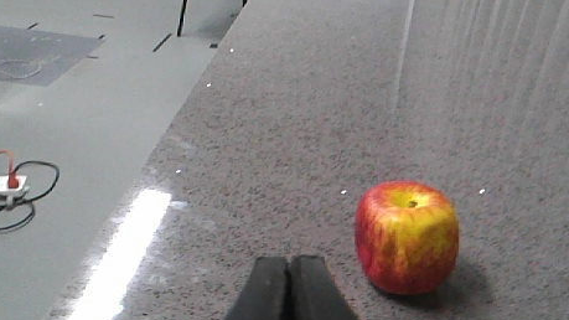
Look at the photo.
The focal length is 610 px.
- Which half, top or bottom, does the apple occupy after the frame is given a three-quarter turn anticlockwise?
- bottom
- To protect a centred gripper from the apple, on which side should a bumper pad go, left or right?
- right
